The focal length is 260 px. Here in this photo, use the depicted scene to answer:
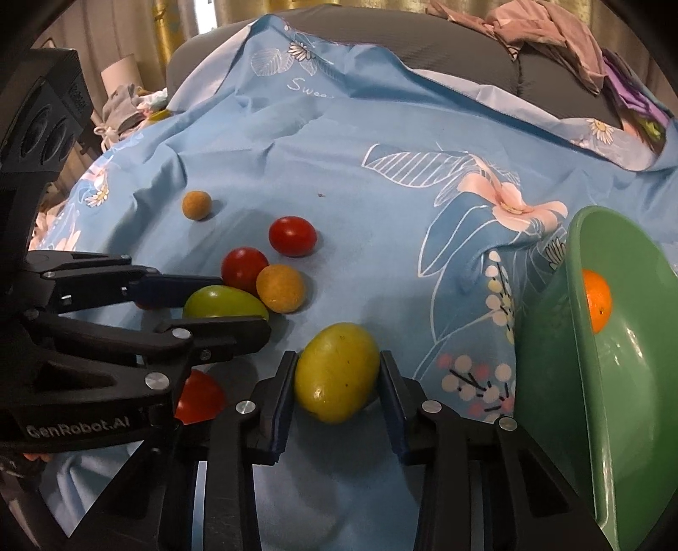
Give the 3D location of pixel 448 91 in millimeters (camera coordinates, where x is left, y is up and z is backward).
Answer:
(-184, 332, -311)

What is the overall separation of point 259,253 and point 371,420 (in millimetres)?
107

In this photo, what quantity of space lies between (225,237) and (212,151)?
0.328 feet

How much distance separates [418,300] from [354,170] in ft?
0.38

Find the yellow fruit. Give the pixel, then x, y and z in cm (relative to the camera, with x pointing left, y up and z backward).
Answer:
(336, 378), at (0.0, -3.2, -9.2)

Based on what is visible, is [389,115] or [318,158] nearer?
[318,158]

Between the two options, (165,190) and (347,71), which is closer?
(165,190)

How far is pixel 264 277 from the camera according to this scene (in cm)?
13.1

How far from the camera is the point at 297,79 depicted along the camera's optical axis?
1.149 ft

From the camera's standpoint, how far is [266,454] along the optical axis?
0.06 meters

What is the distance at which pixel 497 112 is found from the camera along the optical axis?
303mm

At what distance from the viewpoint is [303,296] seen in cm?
13.8

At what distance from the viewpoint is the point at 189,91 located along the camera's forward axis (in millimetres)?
369

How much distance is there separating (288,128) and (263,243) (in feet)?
0.49

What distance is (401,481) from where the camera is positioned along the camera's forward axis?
8.8cm

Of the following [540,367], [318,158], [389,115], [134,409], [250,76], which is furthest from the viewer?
[250,76]

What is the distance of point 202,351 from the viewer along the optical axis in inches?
3.36

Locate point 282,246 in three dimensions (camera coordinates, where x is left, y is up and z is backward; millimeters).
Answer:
(33, 27, -155)
